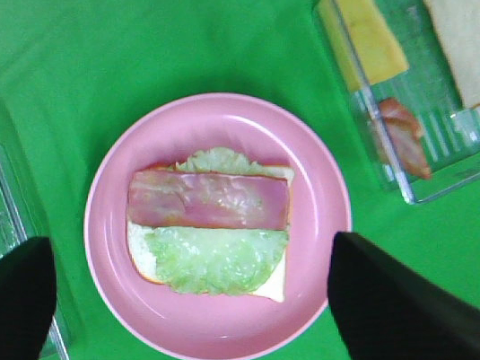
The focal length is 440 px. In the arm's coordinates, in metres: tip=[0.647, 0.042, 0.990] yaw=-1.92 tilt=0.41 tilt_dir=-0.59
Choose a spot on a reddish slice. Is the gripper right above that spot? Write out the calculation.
Reddish slice: pixel (215, 200)
Going straight down, the gripper lands at: (154, 200)
Gap right in the picture ≈ 0.048 m
Gap up in the picture ≈ 0.000 m
Picture right, in the arm's axes = (cos(yaw), sin(yaw)) = (cos(-1.92), sin(-1.92)) = (-0.342, -0.940)
Picture up, in the arm's axes = (-sin(yaw), cos(yaw)) = (0.940, -0.342)
Move = gap right × picture right + gap up × picture up = 0.048 × (-0.342, -0.940) + 0.000 × (0.940, -0.342) = (-0.016, -0.045) m
Target = tip + move = (0.647, 0.042) + (-0.016, -0.045) = (0.631, -0.003) m
Length of the move = √((-0.016)² + (-0.045)²) = 0.048 m
Lined up (within 0.02 m)? 0.048 ≥ 0.02, so no
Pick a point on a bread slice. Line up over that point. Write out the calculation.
Bread slice: pixel (453, 2)
Going straight down, the gripper lands at: (154, 200)
Gap right in the picture ≈ 0.243 m
Gap up in the picture ≈ 0.166 m
Picture right, in the arm's axes = (cos(yaw), sin(yaw)) = (cos(-1.92), sin(-1.92)) = (-0.342, -0.940)
Picture up, in the arm's axes = (-sin(yaw), cos(yaw)) = (0.940, -0.342)
Move = gap right × picture right + gap up × picture up = 0.243 × (-0.342, -0.940) + 0.166 × (0.940, -0.342) = (0.073, -0.285) m
Target = tip + move = (0.647, 0.042) + (0.073, -0.285) = (0.720, -0.243) m
Length of the move = √(0.073² + (-0.285)²) = 0.294 m
Lined up before the move (within 0.02 m)? 0.294 ≥ 0.02, so no
